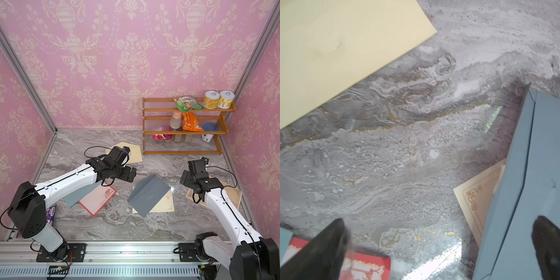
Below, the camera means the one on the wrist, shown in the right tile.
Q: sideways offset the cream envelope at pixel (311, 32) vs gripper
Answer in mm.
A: From here, 144 millimeters to the left.
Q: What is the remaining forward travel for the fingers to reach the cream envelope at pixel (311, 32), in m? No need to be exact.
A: Approximately 0.17 meters.
